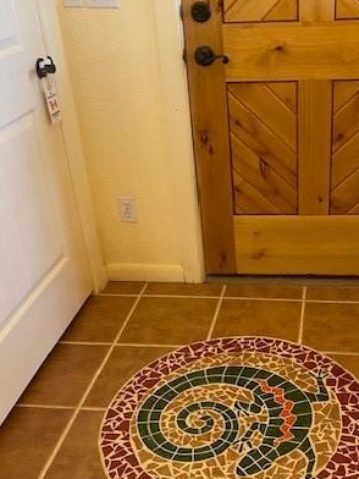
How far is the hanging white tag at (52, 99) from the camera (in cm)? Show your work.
Opposite edges: (47, 77), (57, 123)
Actual span ~ 16.4 cm
Span in the image = sqrt((57 - 47)**2 + (123 - 77)**2) = 47 px
Focal length ~ 600 px
Distance = focal length * actual span / span in the image = 600 * 16.4 / 47 = 209.4 cm
